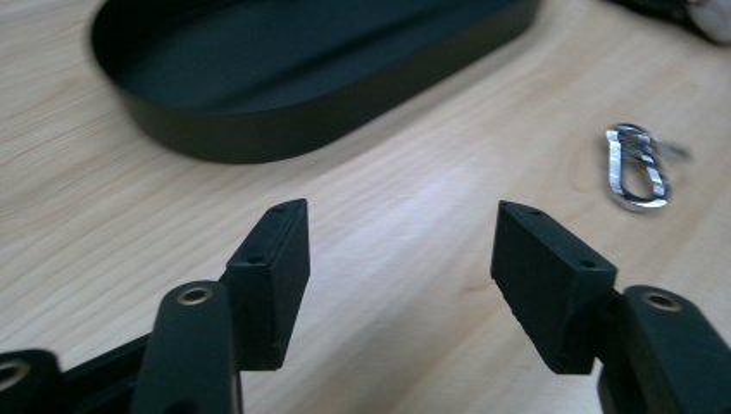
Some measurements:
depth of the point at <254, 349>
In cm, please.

7.4 cm

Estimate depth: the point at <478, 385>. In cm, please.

12.2 cm

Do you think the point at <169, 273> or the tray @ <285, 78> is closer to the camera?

The point at <169, 273>

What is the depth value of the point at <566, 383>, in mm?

123 mm

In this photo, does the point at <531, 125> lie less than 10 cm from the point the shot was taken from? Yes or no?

No

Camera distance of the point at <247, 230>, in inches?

6.0 in

